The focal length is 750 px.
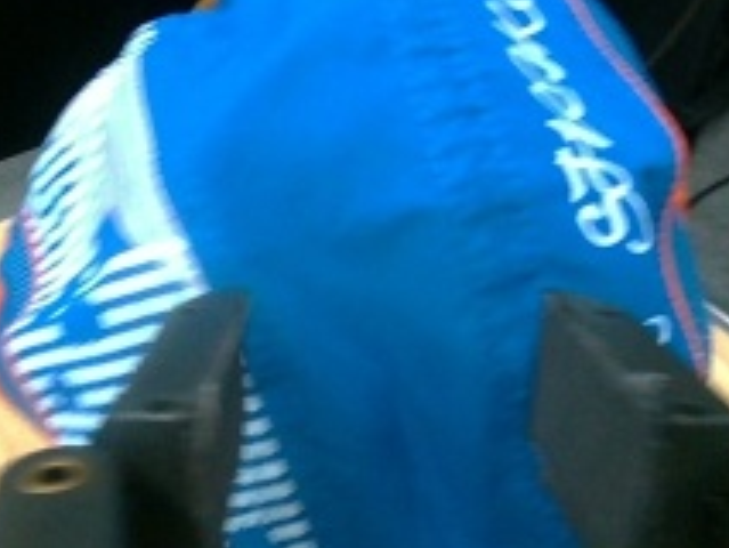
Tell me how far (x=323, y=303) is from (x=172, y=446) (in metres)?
0.047

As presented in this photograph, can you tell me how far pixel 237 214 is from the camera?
0.127 m

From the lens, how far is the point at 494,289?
10.7 centimetres

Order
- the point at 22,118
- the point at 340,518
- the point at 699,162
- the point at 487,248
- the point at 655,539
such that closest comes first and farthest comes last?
the point at 655,539, the point at 487,248, the point at 340,518, the point at 22,118, the point at 699,162

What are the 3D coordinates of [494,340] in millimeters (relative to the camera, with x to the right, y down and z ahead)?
(18, 10, 108)

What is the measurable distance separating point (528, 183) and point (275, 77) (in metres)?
0.049

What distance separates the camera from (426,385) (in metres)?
0.112

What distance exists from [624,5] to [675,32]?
0.118 metres

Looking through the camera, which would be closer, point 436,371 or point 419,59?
point 436,371

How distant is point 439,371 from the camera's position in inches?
4.31

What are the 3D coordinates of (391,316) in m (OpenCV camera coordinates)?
(0.004, 0.007, 0.121)

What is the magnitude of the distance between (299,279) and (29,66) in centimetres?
114.8

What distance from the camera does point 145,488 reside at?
0.072m

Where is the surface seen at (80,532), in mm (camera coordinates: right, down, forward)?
(-24, 22, 60)

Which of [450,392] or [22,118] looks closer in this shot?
[450,392]

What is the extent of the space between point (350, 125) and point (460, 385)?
51 mm

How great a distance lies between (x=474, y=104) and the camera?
0.444 feet

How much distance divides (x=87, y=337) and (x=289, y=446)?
39 mm

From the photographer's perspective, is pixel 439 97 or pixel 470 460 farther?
pixel 439 97

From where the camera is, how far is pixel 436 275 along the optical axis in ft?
0.358

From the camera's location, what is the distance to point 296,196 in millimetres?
130

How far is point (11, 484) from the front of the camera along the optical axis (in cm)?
6.6

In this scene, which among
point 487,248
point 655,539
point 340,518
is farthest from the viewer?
point 340,518
